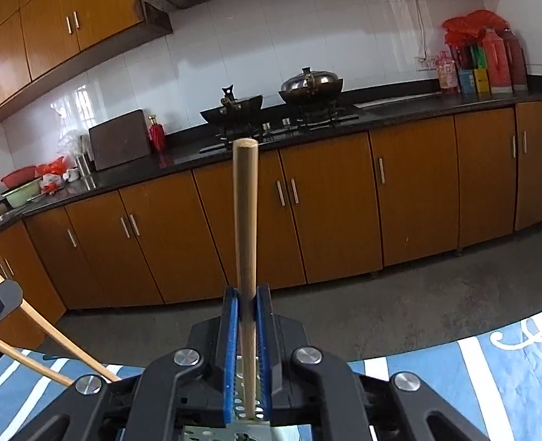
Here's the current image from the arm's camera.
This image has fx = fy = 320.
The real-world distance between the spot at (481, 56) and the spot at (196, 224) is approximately 1.744 metres.
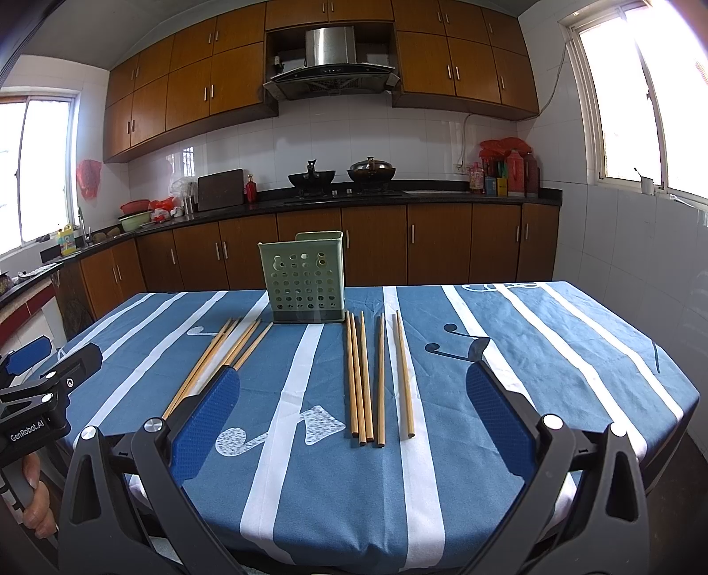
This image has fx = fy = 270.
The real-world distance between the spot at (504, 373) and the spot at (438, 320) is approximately 0.161 metres.
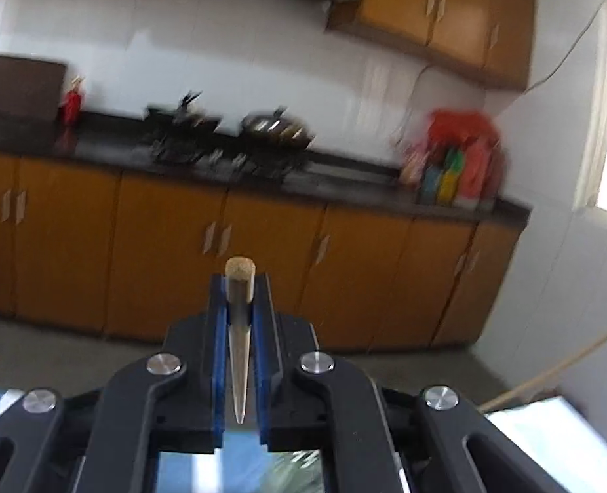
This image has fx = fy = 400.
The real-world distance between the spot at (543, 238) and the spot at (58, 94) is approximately 2.384 metres.
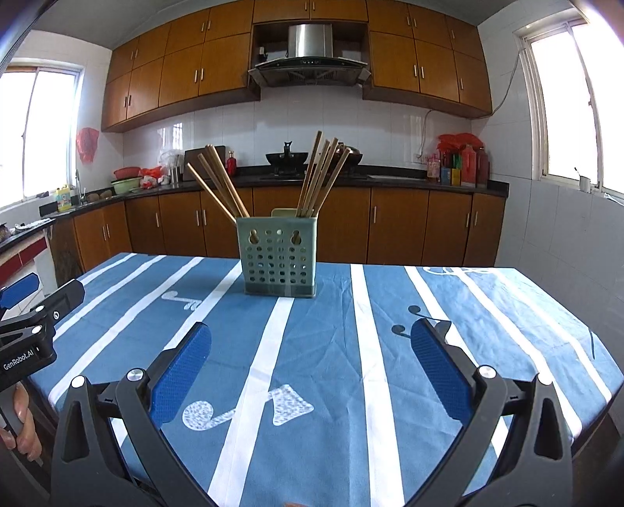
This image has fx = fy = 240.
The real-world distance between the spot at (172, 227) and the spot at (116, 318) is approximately 1.431 metres.
